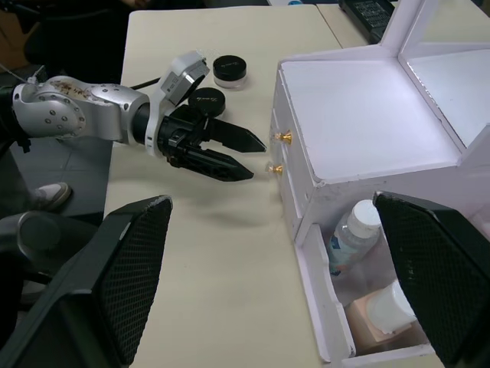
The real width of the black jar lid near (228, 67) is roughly 0.049 m.
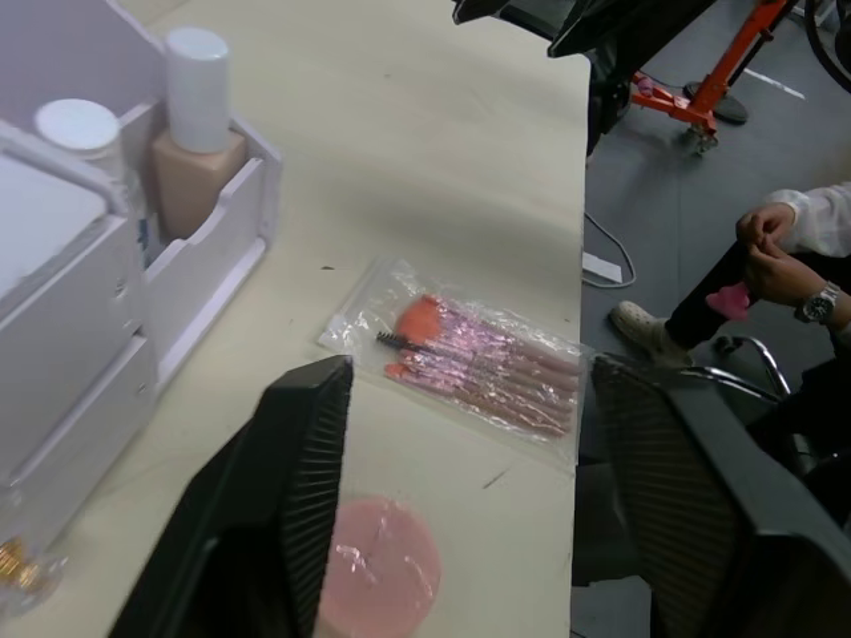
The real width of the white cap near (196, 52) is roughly 0.025 m.
